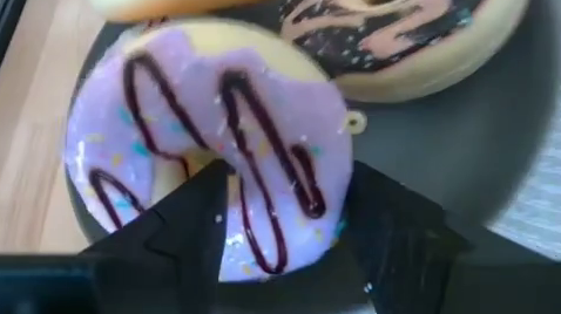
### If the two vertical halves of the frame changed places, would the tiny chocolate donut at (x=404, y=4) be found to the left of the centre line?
yes

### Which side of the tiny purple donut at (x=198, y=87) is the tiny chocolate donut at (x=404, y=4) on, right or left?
right

